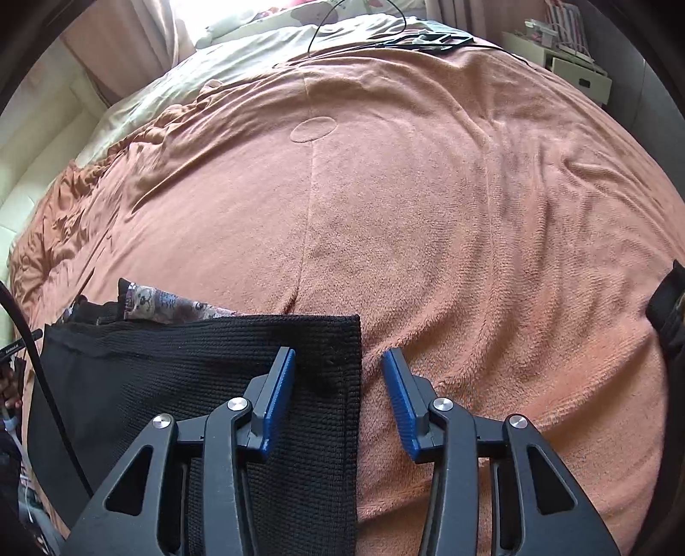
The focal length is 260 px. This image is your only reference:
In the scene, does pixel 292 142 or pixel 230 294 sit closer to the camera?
pixel 230 294

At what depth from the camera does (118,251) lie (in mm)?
266

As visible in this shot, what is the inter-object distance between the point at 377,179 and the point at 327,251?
0.070 meters

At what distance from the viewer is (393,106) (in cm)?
23.1

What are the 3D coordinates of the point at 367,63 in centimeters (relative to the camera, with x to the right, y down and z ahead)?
(3.5, -29.6, 26.8)

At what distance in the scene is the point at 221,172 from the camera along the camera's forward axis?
0.256m

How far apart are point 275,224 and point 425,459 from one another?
0.578 ft

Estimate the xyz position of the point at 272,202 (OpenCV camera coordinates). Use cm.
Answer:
(-5.5, -6.6, 20.5)

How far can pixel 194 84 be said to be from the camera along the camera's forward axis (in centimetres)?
50.7

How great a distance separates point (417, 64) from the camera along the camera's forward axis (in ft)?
0.794

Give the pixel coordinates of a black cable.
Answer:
[53,406]

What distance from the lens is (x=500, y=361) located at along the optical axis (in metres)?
0.114

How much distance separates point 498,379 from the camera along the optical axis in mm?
111

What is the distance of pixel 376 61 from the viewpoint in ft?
0.861

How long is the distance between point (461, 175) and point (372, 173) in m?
0.068

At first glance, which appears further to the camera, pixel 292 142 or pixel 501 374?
pixel 292 142

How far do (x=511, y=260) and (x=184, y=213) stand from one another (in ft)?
0.959

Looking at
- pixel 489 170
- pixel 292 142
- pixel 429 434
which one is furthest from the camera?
pixel 292 142
